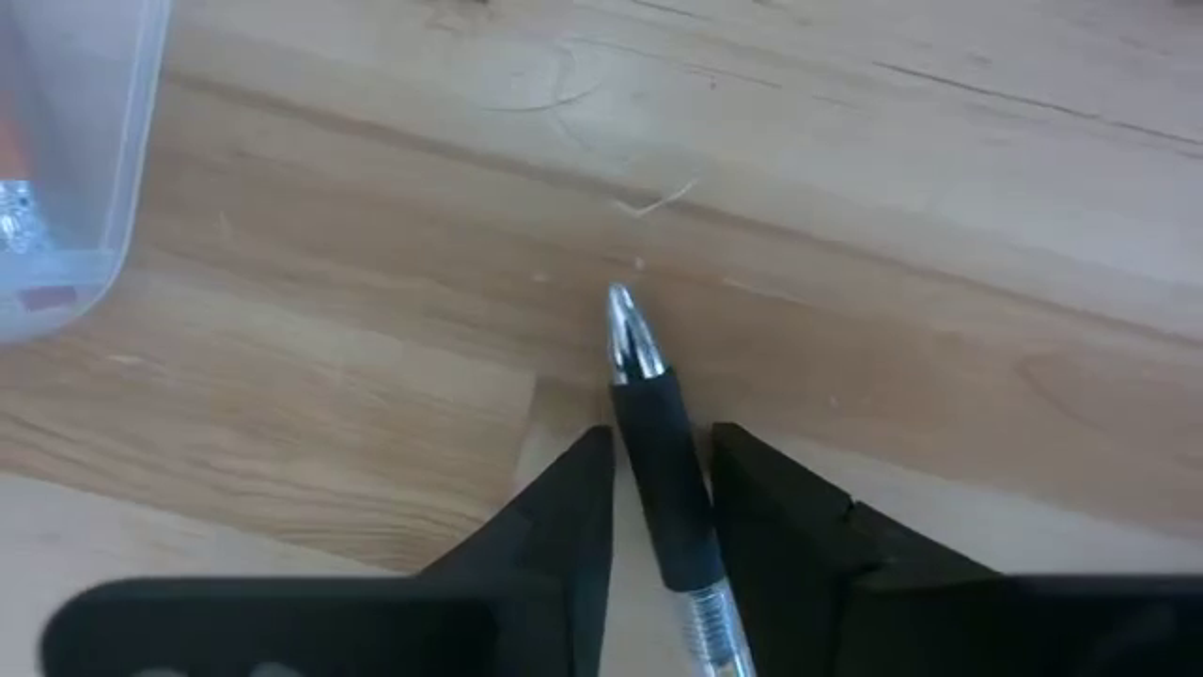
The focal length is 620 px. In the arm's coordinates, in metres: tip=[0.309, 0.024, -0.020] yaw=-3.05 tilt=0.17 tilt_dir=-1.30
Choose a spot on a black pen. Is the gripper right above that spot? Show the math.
Black pen: at (649, 424)
Where the gripper would land: (662, 446)
Gap right in the picture ≈ -0.002 m
Gap up in the picture ≈ 0.006 m
Picture right, in the arm's axes = (cos(yaw), sin(yaw)) = (cos(-3.05), sin(-3.05)) = (-0.996, -0.091)
Picture up, in the arm's axes = (-sin(yaw), cos(yaw)) = (0.091, -0.996)
Move = gap right × picture right + gap up × picture up = -0.002 × (-0.996, -0.091) + 0.006 × (0.091, -0.996) = (0.003, -0.006) m
New position = tip + move = (0.309, 0.024) + (0.003, -0.006) = (0.312, 0.018) m
Length of the move = √(0.003² + (-0.006)²) = 0.007 m
Lined up (within 0.02 m)? 0.007 < 0.02, so yes
